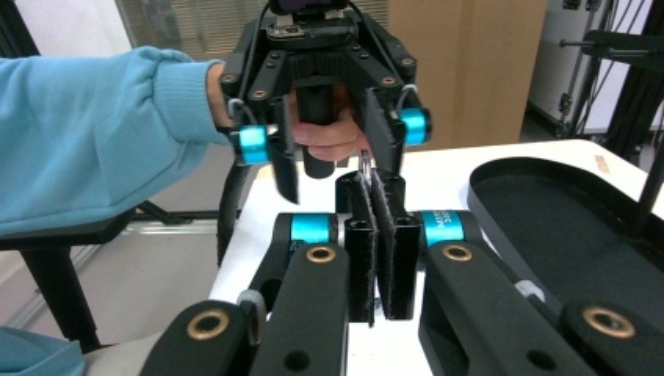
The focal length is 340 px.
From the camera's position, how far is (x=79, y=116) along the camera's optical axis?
10.51 inches

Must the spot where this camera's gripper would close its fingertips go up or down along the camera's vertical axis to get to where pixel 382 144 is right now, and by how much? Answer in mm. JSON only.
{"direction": "up", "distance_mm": 23}

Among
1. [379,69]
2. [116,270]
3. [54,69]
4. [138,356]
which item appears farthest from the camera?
[116,270]

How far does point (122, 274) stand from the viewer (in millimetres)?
1322

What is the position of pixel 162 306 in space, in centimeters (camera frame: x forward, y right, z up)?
(116.5, -58.3, -40.9)

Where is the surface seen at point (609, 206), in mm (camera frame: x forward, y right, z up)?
(386, 319, -21)

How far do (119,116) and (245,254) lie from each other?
0.634 feet

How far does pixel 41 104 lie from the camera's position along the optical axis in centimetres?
26.3

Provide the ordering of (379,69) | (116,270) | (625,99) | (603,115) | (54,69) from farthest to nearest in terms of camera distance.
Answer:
(603,115), (116,270), (625,99), (54,69), (379,69)

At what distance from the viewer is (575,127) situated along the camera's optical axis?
1125 mm

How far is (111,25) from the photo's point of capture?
5.800 feet

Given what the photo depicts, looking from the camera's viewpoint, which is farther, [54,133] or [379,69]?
[54,133]

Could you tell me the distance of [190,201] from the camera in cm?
169.4

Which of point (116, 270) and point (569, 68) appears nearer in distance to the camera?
point (116, 270)

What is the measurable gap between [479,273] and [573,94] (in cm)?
225.0

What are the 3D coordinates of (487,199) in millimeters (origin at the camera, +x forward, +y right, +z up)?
(432, 199, -16)

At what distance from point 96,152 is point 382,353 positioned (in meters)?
0.279

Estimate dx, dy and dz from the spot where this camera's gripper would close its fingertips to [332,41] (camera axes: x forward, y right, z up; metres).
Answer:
(0.073, -0.008, 0.086)

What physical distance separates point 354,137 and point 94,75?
0.212 meters

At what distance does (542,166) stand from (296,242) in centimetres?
48.5

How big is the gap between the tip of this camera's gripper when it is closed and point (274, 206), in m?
0.370

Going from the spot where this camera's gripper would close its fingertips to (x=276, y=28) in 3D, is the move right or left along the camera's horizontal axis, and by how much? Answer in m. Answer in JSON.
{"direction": "left", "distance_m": 0.040}

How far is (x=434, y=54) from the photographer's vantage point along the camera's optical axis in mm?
1687

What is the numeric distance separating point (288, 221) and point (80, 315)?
1.941 feet

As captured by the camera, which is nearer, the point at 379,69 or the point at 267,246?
the point at 379,69

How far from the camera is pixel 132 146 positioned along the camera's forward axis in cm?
27.2

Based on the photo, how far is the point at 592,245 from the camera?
349 mm
